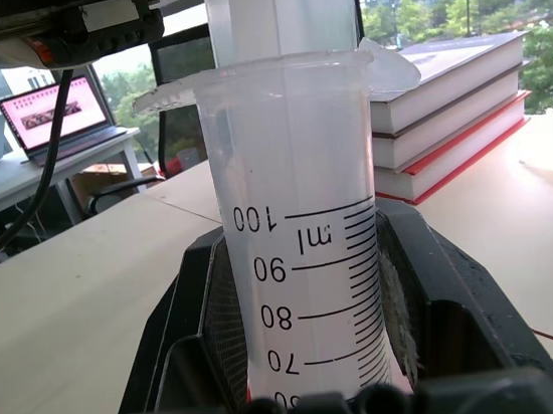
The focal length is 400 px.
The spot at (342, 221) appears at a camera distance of 74 millimetres.
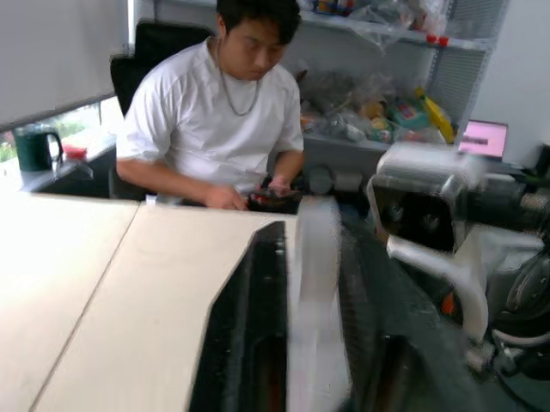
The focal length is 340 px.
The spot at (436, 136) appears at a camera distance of 1497 millimetres.
